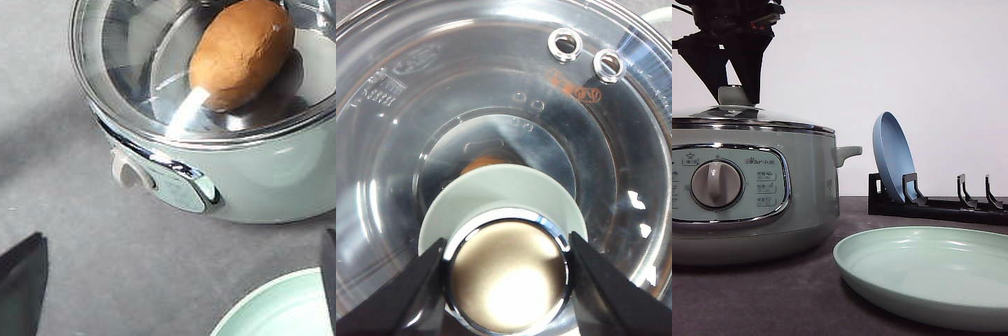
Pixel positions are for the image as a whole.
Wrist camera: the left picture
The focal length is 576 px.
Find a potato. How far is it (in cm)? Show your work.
Location: (243, 54)
Edge pixels: (205, 90), (281, 7)
Span in pixels = √((281 − 205)² + (90 − 7)²) = 113 px
Real span ≈ 8.2 cm
Depth = focal length × real span ÷ span in pixels = 576 × 8.2 ÷ 113 = 41.8 cm
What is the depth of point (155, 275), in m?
0.446
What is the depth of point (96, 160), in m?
0.521
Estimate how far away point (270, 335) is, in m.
0.389
